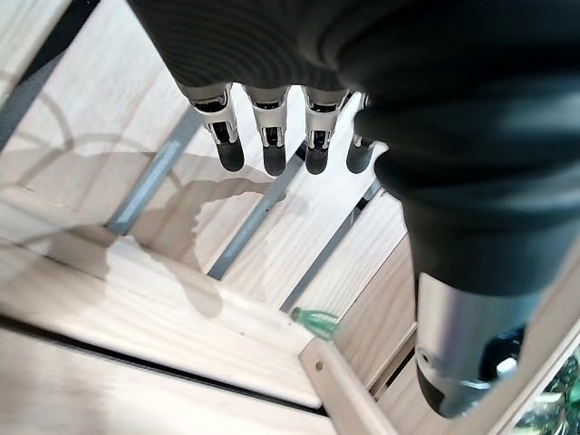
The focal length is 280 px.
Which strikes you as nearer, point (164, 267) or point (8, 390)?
point (8, 390)

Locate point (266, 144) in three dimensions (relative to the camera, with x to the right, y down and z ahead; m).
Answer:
(-0.018, -0.055, 0.174)

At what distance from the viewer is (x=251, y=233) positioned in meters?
0.226

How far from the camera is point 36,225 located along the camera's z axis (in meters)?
0.153

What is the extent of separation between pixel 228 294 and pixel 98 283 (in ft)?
0.278

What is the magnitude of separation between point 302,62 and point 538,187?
0.055m

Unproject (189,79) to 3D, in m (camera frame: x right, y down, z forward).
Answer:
(-0.032, -0.047, 0.086)

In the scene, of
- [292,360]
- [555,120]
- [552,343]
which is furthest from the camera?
[292,360]

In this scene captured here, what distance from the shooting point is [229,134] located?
15.3cm

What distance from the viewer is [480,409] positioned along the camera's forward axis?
0.174 metres

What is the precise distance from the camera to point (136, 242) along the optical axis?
192 mm

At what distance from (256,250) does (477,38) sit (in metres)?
0.205

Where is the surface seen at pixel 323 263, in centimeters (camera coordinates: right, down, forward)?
(2.5, 2.6, 25.5)

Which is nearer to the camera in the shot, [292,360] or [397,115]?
[397,115]

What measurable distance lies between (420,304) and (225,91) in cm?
11.2

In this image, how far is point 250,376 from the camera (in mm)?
180

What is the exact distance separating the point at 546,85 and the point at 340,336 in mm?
258

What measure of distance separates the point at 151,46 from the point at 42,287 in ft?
0.454

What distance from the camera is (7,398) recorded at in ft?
0.274

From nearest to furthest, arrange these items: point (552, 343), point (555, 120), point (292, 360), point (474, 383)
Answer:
point (555, 120)
point (474, 383)
point (552, 343)
point (292, 360)

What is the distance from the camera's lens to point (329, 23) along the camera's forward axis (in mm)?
49

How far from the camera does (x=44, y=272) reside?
148 millimetres

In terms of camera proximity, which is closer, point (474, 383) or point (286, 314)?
point (474, 383)
